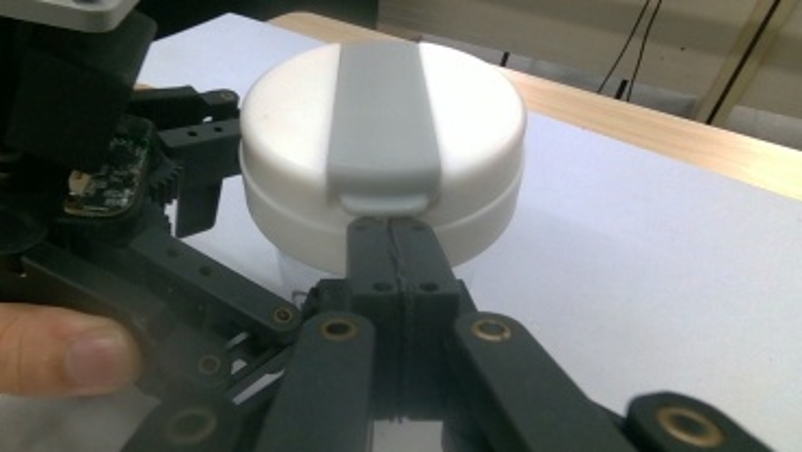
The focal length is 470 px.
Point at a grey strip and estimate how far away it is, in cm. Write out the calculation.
Pixel: (383, 152)
Edge pixels: (331, 128), (433, 128)
Span in pixels = 433 - 331 = 102 px
Physical span ≈ 2.6 cm
Distance = focal length · physical span / span in pixels = 470 · 2.6 / 102 = 12.0 cm
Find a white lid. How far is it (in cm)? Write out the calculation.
Pixel: (383, 122)
Edge pixels: (243, 167), (521, 142)
Span in pixels = √((521 - 243)² + (167 - 142)²) = 279 px
Physical span ≈ 7.1 cm
Distance = focal length · physical span / span in pixels = 470 · 7.1 / 279 = 12.0 cm
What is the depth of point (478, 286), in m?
0.227
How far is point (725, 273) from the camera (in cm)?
22.8
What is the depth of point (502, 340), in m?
0.081
